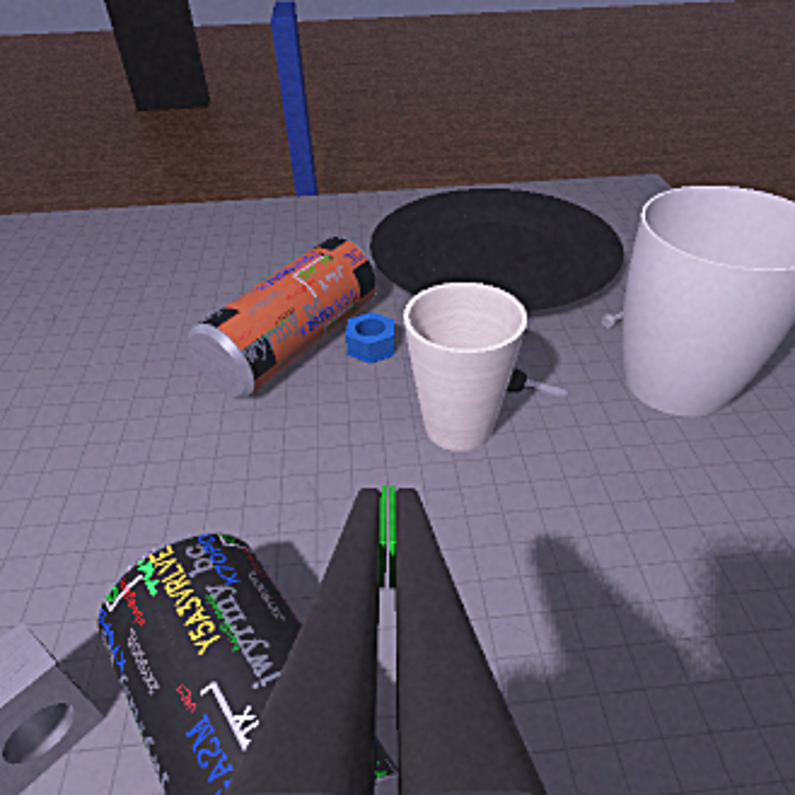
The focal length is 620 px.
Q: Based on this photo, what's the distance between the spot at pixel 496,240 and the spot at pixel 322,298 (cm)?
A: 19.7 cm
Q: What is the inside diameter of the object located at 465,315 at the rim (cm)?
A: 5.8 cm
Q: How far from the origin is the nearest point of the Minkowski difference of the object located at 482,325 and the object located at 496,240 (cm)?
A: 7.7 cm
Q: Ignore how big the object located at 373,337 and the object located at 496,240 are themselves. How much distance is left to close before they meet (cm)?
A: 3.4 cm
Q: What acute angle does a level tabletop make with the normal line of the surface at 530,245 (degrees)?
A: 90 degrees
